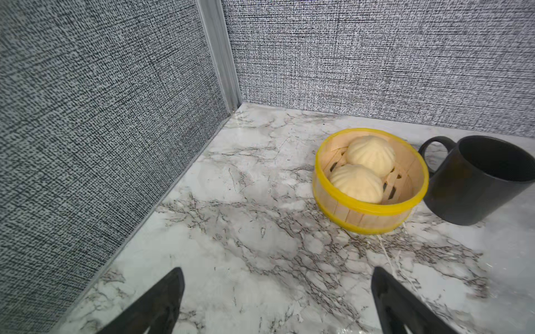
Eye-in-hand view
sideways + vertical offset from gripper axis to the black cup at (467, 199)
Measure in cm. Right 25 cm, down 5 cm
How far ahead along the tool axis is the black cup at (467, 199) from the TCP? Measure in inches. 6 in
